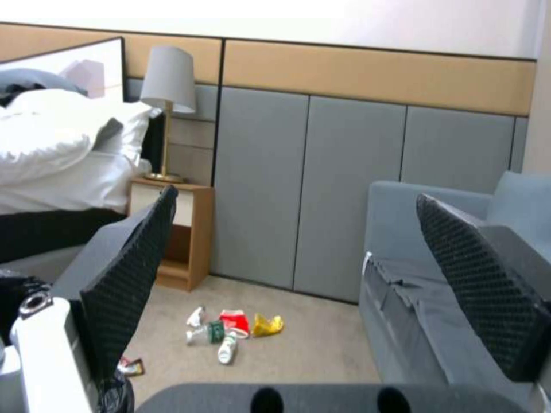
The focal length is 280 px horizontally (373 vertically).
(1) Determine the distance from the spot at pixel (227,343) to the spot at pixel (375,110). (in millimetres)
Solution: About 1254mm.
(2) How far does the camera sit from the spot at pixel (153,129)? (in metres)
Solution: It's about 1.778m away.
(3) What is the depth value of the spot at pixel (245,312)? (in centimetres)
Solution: The camera is 139.7cm from the spot at pixel (245,312).
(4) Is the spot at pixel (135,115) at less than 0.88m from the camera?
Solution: no
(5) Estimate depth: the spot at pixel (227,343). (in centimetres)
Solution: 101.4cm from the camera.
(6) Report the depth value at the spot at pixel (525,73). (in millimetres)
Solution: 1521mm, roughly.
